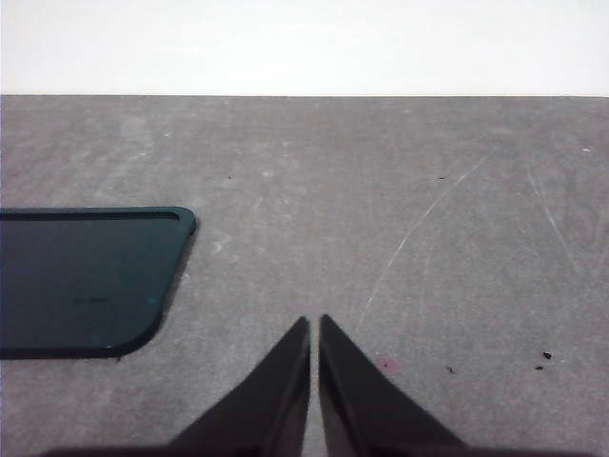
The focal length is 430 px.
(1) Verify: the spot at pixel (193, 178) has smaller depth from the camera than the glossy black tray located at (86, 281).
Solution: no
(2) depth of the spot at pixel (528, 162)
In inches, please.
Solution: 19.1 inches, roughly.
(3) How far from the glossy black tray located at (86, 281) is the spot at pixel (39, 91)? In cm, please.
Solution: Best guess: 52.0 centimetres.
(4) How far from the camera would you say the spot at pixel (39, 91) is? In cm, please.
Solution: It's 67.6 centimetres away.
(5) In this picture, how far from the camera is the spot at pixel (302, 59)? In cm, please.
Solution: The camera is 64.9 centimetres from the spot at pixel (302, 59).
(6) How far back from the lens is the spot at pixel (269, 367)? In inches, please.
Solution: I'd estimate 3.6 inches.
